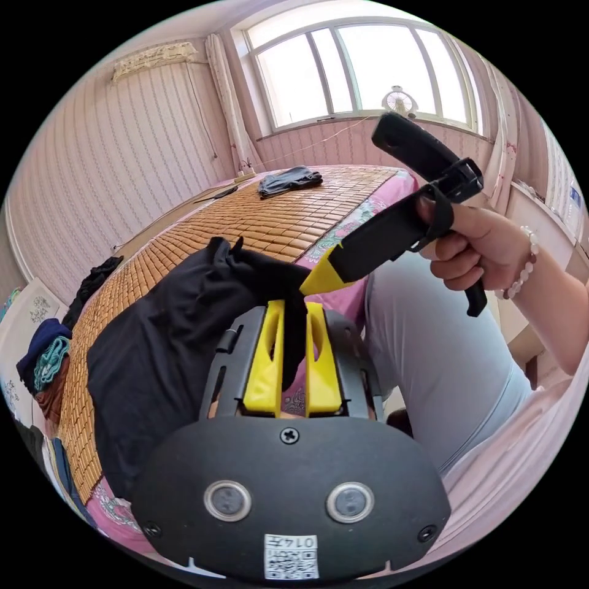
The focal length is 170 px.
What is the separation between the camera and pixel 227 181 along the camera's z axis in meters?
1.565

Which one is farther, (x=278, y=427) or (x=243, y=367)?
(x=243, y=367)

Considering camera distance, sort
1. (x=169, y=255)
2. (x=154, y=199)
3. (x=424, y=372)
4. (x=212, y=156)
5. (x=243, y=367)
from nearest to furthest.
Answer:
(x=243, y=367) < (x=424, y=372) < (x=169, y=255) < (x=154, y=199) < (x=212, y=156)

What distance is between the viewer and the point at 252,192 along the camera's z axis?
78.8 centimetres

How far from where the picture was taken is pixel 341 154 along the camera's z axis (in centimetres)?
132.0

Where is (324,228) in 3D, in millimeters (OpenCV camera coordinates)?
(62, -155, 350)

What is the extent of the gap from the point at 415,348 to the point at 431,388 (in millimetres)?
67

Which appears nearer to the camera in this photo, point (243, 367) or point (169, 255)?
point (243, 367)

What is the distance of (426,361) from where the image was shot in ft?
0.663

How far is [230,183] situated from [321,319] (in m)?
1.818

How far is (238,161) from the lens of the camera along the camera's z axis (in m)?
1.765

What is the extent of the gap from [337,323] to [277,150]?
2.385 m

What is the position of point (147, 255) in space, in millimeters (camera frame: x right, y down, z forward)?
(-669, -204, 594)

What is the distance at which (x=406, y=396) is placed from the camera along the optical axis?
243 mm

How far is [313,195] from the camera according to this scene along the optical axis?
53.1 centimetres

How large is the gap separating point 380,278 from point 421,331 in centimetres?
11.5

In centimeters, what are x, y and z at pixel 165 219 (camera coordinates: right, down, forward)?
(-112.0, -69.3, 113.7)

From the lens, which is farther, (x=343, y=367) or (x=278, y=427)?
(x=343, y=367)

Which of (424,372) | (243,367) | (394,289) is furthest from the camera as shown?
(394,289)

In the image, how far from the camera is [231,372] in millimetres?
70

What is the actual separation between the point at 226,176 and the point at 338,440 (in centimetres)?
267.8

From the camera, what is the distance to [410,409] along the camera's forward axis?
9.00 inches

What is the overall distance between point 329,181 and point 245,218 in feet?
1.384
